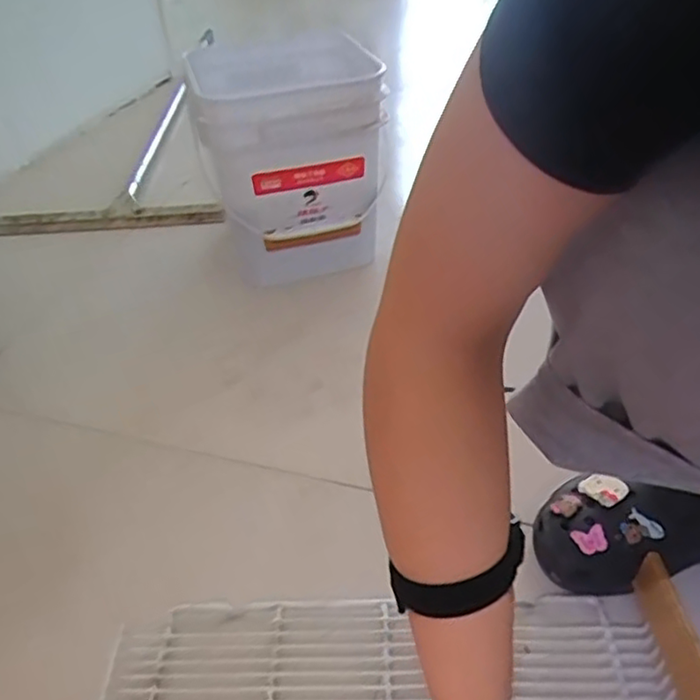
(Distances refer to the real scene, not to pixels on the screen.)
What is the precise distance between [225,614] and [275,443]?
0.198 metres

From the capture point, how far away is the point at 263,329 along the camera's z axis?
2.865ft

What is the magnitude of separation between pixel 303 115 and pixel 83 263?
1.647ft

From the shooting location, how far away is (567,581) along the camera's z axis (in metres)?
0.552

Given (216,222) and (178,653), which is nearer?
(178,653)

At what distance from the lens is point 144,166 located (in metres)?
1.198

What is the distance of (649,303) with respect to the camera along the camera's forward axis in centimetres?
27.2

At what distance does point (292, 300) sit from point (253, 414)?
0.223m

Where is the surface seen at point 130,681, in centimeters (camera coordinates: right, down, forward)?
(-17.3, 26.1, 51.8)

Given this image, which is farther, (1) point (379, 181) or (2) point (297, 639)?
(1) point (379, 181)

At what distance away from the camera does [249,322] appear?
891 mm

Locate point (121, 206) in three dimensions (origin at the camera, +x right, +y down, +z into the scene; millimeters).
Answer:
(-384, -241, 1104)

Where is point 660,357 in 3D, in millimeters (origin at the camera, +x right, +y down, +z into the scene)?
(134, 3, 284)

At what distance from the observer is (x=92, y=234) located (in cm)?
110.5

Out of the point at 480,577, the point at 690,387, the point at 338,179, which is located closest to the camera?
the point at 690,387

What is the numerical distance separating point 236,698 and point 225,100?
654 mm

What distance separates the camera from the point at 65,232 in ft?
3.639

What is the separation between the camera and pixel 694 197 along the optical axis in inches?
9.66

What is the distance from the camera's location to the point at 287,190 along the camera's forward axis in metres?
0.859

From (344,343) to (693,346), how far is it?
59.3 centimetres

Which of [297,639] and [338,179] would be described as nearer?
[297,639]

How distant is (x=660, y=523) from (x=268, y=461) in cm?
38.5

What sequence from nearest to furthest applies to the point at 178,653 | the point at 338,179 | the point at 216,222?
the point at 178,653 < the point at 338,179 < the point at 216,222
